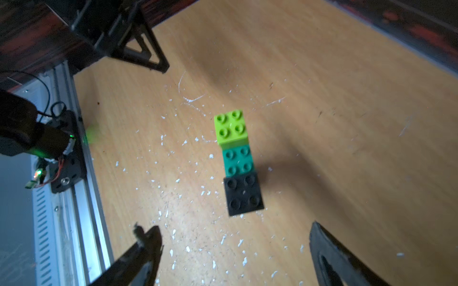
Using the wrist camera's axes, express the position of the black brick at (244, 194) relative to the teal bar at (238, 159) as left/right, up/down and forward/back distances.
right: 0.4cm, down: 2.6cm, back: 2.5cm
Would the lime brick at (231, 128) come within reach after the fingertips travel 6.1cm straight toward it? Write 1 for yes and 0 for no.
0
